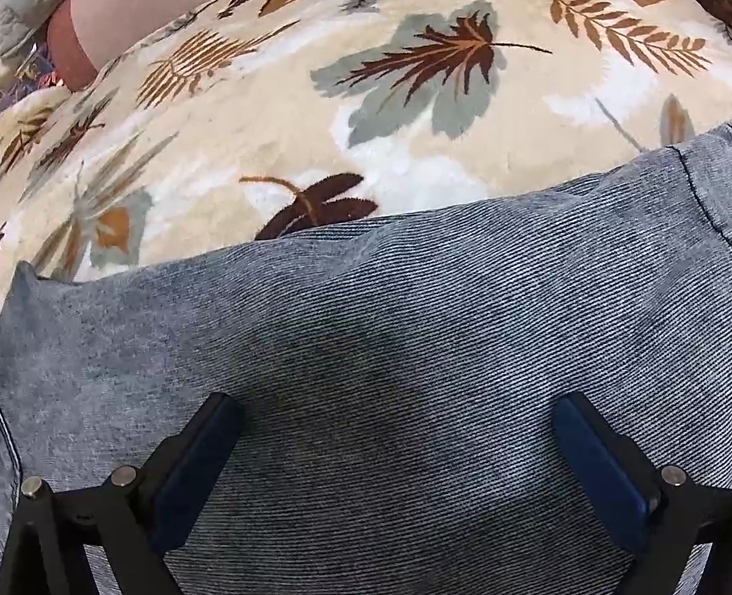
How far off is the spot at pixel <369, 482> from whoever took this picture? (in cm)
9.7 centimetres
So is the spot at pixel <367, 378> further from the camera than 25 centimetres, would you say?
no
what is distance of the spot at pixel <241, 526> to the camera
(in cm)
9.8 centimetres
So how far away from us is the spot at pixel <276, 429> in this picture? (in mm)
108 millimetres
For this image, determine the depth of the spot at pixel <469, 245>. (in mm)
116 millimetres
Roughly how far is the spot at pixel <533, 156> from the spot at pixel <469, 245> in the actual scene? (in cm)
6.9 centimetres
